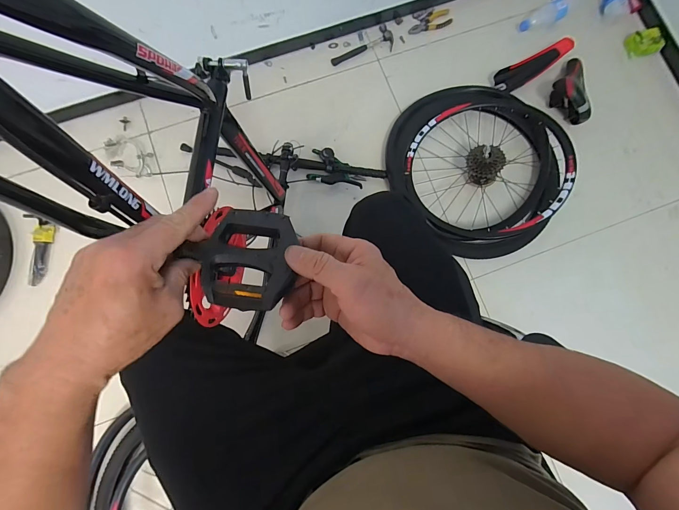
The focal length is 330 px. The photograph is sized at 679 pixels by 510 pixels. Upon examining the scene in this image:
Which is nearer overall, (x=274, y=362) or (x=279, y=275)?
(x=279, y=275)

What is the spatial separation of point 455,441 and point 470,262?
735 millimetres

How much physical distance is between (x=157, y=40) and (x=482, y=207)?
994 millimetres

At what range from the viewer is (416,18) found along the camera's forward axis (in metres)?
1.07

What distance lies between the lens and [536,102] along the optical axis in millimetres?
1052

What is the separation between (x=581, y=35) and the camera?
1.05m

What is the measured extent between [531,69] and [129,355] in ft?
4.21

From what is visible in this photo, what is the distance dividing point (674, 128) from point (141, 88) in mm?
1290

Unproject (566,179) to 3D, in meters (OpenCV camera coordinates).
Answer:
(0.598, -0.198, 0.857)

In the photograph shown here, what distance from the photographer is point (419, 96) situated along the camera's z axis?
1063 millimetres

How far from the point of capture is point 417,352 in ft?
0.91

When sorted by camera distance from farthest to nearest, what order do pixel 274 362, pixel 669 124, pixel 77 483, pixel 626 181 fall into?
pixel 626 181, pixel 669 124, pixel 274 362, pixel 77 483

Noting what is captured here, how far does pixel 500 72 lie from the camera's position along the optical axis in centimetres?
101.9

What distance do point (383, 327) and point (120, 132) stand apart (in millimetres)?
1107

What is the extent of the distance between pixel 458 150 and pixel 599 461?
91.2 cm

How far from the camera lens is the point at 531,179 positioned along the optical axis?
1.00 m

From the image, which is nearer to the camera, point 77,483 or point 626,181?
point 77,483

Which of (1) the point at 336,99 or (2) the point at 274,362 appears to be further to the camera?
(1) the point at 336,99

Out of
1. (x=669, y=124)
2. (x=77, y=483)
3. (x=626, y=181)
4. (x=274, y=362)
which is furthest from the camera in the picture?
(x=626, y=181)

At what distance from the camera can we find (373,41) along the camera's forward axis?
3.486 feet

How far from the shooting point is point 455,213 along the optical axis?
951 millimetres

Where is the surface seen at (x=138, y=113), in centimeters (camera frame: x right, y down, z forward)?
(-63.1, -44.4, 102.0)

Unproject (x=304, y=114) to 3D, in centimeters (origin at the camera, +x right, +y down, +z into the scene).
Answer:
(-11.1, -45.0, 104.4)
